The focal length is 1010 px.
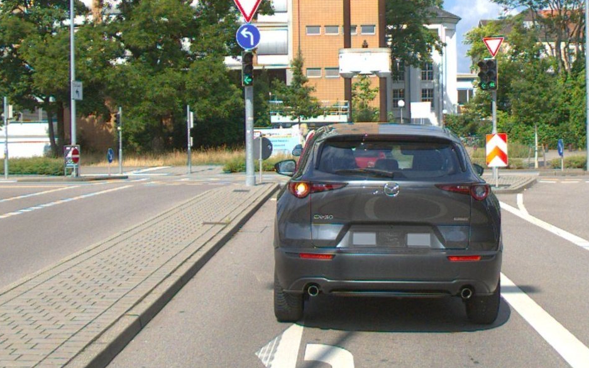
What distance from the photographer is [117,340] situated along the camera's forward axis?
22.5ft

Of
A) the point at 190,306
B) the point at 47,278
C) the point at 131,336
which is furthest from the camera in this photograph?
the point at 47,278

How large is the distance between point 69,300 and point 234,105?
57.4 meters

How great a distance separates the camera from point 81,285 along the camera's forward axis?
9192 millimetres

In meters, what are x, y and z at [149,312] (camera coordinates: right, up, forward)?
(-1.12, -0.94, 7.97)

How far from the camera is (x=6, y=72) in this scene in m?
63.5

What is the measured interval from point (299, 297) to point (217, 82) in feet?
192

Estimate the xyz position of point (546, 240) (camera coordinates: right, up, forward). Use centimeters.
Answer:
(351, -75, 1402)

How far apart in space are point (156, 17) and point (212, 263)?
170ft

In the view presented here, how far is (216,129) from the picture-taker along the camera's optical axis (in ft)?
231

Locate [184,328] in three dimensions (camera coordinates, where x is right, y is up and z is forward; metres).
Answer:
(-0.84, -1.04, 7.87)

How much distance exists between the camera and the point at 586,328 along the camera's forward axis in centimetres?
785

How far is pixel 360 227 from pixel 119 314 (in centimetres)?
195

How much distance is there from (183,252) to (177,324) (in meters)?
3.55

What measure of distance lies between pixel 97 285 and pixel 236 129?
61.5 meters

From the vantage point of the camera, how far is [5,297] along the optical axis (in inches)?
338

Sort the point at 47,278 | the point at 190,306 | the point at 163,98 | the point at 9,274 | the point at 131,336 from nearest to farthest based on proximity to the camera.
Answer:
the point at 131,336
the point at 190,306
the point at 47,278
the point at 9,274
the point at 163,98

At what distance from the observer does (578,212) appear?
18688mm

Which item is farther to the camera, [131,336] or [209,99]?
[209,99]

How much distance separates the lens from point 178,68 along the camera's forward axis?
64.1 meters

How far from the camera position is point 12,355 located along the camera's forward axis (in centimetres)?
640

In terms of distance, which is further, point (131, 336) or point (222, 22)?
point (222, 22)
